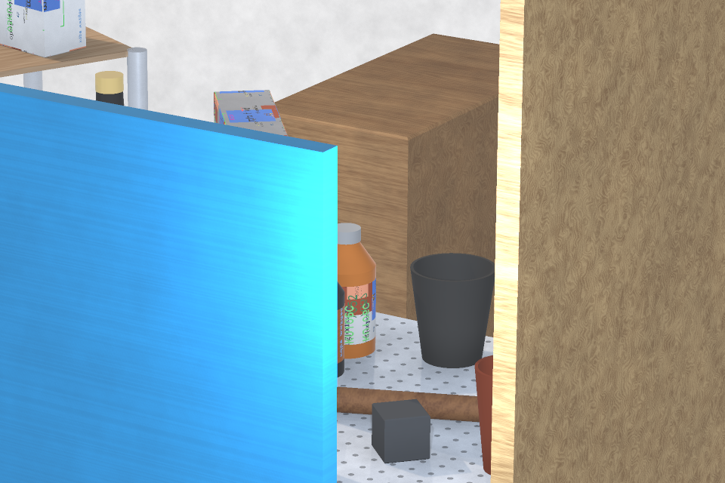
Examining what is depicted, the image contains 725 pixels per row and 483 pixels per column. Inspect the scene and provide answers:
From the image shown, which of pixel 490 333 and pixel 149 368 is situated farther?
pixel 490 333

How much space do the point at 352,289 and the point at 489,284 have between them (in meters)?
0.138

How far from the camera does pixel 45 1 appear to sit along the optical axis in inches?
117.18

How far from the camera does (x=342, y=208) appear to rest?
4342 millimetres

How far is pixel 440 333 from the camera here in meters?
3.001

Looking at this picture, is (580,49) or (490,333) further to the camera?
(490,333)

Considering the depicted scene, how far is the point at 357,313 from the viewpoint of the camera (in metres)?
3.026

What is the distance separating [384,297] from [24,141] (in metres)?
2.029

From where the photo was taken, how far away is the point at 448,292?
2978 mm

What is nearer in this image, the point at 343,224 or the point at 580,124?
the point at 580,124

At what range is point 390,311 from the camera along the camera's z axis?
14.265 feet

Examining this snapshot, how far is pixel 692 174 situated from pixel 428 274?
22.00 inches

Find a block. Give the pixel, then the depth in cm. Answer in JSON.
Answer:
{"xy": [400, 431], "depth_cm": 277.9}

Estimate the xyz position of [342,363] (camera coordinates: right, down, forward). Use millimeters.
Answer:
(-20, 121, 2995)

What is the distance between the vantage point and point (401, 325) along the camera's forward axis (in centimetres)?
313.1

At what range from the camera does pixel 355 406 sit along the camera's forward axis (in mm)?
2886

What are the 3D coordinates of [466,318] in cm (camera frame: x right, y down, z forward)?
(10.3, 7.7, 299.3)

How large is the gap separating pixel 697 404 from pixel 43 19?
2.587 feet
